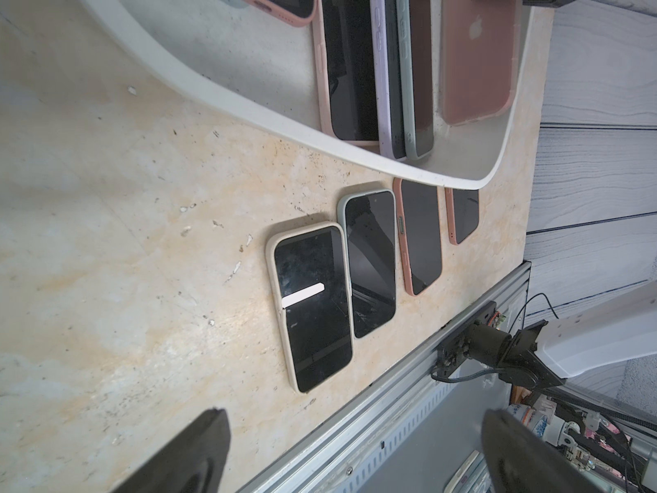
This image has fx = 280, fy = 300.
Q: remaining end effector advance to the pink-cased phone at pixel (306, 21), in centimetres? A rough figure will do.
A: It's 18 centimetres.
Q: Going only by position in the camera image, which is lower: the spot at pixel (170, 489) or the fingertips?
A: In the camera image, the spot at pixel (170, 489) appears lower than the fingertips.
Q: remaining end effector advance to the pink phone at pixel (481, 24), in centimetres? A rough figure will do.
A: It's 25 centimetres.
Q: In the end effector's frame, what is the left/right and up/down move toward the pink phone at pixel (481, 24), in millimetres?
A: The sideways and vertical offset from the gripper's axis to the pink phone at pixel (481, 24) is 124 millimetres to the right and 154 millimetres up.
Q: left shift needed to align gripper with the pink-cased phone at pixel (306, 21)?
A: Yes
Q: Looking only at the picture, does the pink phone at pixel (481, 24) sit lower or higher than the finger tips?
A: In the picture, the pink phone at pixel (481, 24) appears higher than the finger tips.
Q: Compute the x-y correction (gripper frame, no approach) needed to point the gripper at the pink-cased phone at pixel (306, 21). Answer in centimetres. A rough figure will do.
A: Move 3 centimetres to the left and 14 centimetres up.
